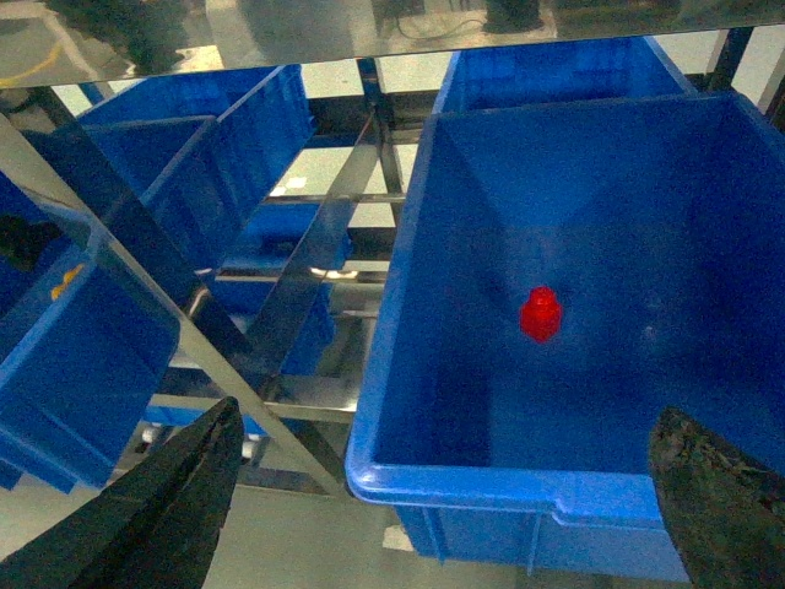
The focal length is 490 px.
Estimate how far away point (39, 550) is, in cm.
6.2
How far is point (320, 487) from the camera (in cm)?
86.3
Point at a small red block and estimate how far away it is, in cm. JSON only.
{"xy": [540, 313], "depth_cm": 51.4}
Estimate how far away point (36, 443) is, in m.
0.42
